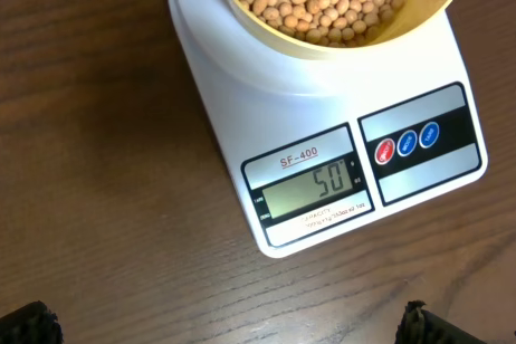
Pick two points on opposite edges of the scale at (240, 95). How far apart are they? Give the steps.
Real span ≈ 15.2 cm
Opposite edges: (215, 133), (457, 43)
Span in the image = √((457 - 215)² + (133 - 43)²) = 258 px
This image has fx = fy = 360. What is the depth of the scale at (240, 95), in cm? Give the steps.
Distance from the camera = focal length × real span / span in the image = 360 × 15.2 / 258 = 21.2 cm
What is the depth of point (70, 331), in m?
0.226
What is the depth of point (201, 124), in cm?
22.7
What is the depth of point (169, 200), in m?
0.227
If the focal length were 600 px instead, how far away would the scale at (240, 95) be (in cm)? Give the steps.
Distance from the camera = focal length × real span / span in the image = 600 × 15.2 / 258 = 35.3 cm
